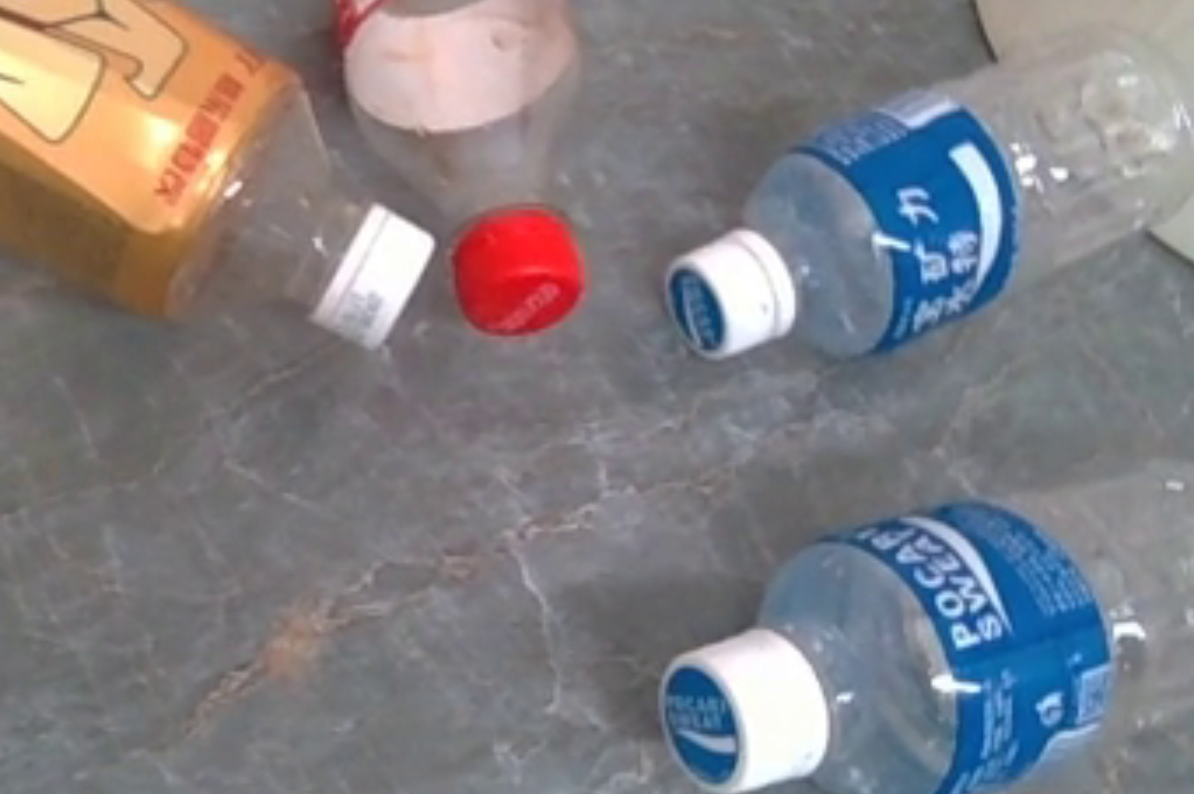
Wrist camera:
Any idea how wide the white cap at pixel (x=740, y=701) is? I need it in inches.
I'd estimate 1.3 inches.

